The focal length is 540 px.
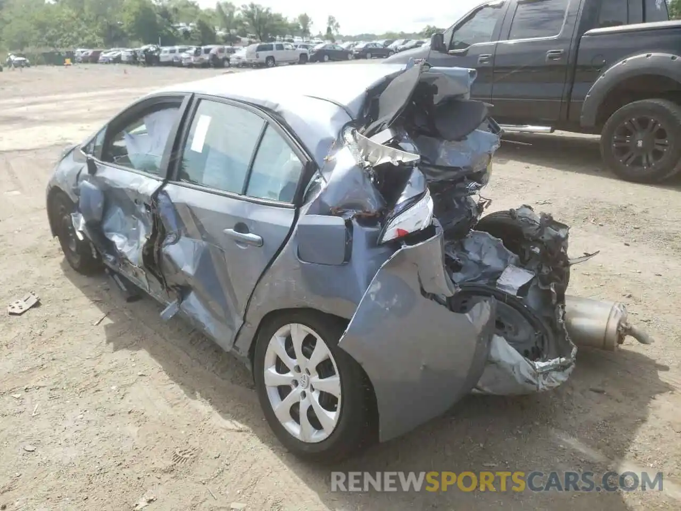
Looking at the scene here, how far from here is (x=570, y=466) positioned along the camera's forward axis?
255 centimetres

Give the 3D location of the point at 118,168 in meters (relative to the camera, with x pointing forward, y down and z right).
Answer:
(3.85, -0.61, -1.57)

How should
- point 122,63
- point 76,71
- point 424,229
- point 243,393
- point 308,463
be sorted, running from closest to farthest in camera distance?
1. point 424,229
2. point 308,463
3. point 243,393
4. point 76,71
5. point 122,63

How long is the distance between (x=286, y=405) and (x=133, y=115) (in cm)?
248

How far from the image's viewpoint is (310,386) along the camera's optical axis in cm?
251

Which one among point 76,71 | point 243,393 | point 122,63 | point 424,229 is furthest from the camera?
point 122,63

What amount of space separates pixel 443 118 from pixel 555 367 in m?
1.44

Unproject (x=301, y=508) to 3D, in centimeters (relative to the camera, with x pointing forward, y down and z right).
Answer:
(240, 112, -17)

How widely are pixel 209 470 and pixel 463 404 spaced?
1.38 metres

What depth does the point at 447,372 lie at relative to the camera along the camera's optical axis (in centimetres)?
231

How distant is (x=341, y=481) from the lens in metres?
2.55

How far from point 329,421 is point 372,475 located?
376 mm

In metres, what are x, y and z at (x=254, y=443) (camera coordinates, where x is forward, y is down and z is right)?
(2.78, 0.96, -0.44)

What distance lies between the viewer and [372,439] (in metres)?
2.51

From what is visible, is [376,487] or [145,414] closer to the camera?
[376,487]

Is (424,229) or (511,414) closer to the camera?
(424,229)

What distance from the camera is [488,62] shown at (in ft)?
26.1

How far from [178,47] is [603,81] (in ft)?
145

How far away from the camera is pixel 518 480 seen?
250cm

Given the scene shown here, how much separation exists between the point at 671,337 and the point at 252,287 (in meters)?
2.73

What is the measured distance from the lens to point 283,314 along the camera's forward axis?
8.38 feet

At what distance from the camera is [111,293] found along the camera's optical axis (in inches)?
176
